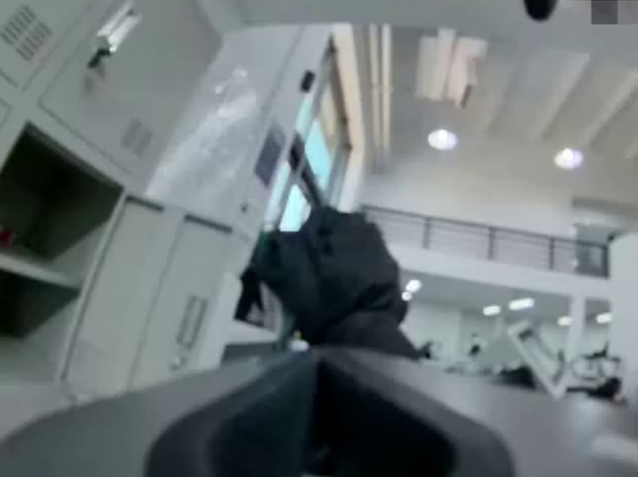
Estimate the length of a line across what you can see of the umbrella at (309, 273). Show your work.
True span ≈ 11.9 cm
Endpoints: (248, 266), (403, 286)
Span in the image = √((403 - 248)² + (286 - 266)²) = 156 px
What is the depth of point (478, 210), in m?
5.27
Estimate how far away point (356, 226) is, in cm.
23.4
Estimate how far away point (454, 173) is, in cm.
562.3
